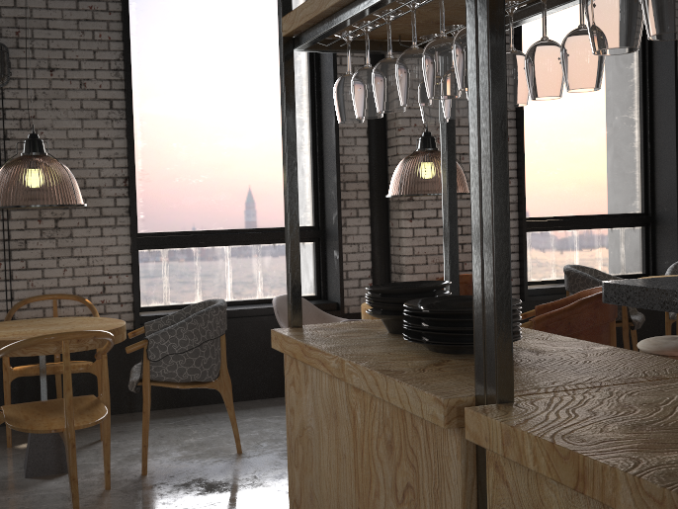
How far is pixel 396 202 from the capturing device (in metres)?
6.68

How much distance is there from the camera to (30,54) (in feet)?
19.3

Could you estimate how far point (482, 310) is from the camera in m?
1.73

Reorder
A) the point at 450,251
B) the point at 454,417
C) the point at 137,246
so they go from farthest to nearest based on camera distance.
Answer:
the point at 137,246, the point at 450,251, the point at 454,417

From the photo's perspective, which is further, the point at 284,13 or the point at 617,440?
the point at 284,13

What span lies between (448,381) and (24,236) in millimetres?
4677

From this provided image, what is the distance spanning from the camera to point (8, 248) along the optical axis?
5877 mm

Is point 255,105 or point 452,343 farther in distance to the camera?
point 255,105

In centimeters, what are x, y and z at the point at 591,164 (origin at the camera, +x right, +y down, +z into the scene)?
(225, -81, 797)

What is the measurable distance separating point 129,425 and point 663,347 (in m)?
3.52

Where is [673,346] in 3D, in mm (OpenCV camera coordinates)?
(1415, 389, 3814)

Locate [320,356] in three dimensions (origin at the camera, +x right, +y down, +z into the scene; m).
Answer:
(-0.05, 0.28, 2.39)

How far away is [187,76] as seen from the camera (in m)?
6.58

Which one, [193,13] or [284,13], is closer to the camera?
[284,13]

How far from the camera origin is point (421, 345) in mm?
2413

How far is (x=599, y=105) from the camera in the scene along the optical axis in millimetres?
7975

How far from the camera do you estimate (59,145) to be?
235 inches

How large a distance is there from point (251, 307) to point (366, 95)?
423 centimetres

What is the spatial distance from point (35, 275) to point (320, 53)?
276 centimetres

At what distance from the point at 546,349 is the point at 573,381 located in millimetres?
408

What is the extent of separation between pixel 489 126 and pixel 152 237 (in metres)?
5.07

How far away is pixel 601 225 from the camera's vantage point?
26.2 feet

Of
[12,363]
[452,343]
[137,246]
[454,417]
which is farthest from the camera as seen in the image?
[137,246]
